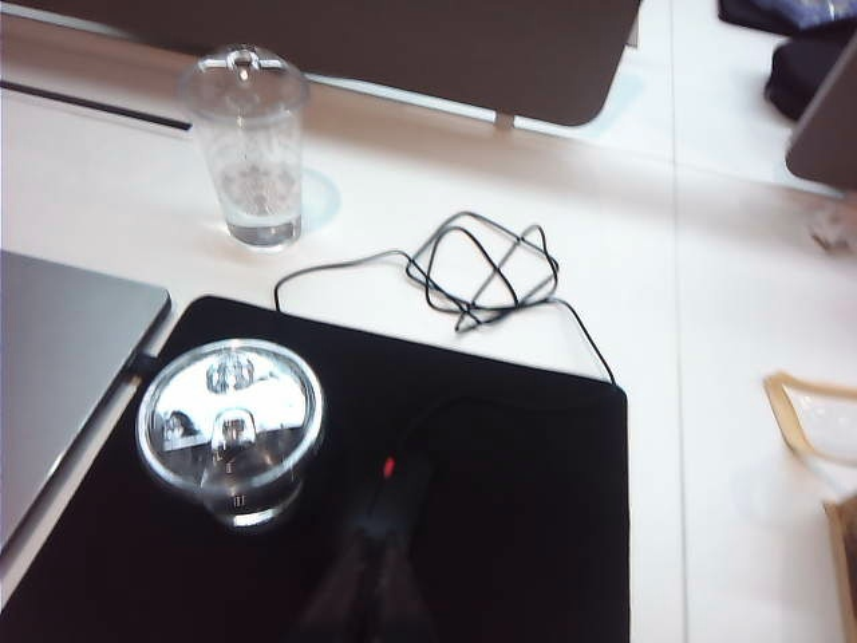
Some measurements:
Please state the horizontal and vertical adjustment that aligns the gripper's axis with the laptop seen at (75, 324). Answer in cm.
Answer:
26.5 cm left, then 15.9 cm down
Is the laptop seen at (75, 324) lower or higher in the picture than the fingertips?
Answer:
higher
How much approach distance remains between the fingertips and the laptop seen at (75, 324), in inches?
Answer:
12.5 in
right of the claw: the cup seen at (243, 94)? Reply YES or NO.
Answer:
NO
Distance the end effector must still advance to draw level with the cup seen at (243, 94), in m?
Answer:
0.406 m
